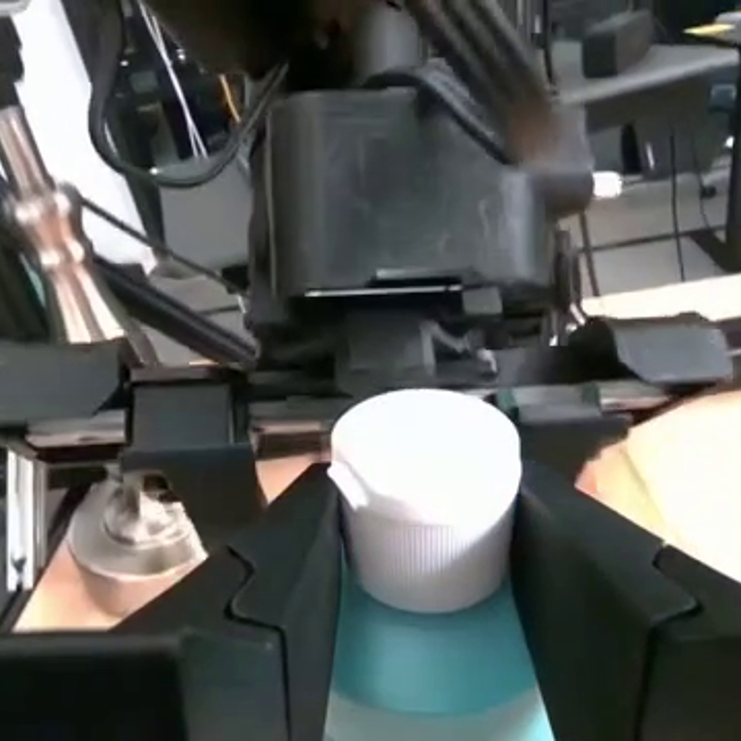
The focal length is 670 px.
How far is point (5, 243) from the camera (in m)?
0.441
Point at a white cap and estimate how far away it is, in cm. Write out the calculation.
Pixel: (425, 472)
Edges: (426, 390), (426, 610)
Span in the image = 610 - 390 = 220 px
Actual span ≈ 3.2 cm
Distance = focal length * actual span / span in the image = 670 * 3.2 / 220 = 9.7 cm
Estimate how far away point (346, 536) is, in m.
0.096
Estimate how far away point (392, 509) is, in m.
0.087
